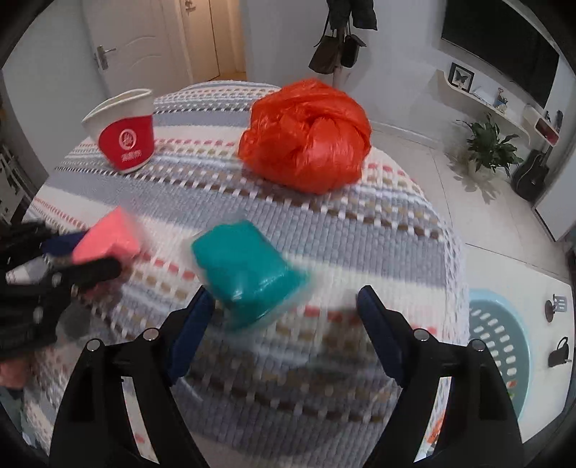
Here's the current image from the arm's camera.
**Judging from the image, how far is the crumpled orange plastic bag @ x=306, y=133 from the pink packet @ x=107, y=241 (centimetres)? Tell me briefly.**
That's roughly 14.7 cm.

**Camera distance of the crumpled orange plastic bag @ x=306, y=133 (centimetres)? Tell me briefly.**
About 12.9 cm from the camera.

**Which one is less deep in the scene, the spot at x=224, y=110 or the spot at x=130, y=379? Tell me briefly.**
The nearer one is the spot at x=130, y=379.

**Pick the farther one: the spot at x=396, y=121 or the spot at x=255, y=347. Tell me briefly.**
The spot at x=396, y=121 is deeper.

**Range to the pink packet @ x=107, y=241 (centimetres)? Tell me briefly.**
I'd say 11.0 cm.

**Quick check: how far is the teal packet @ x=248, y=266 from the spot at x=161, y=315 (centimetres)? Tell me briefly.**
My estimate is 6.9 cm.

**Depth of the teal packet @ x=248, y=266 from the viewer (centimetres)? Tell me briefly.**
Estimated at 10.3 cm.

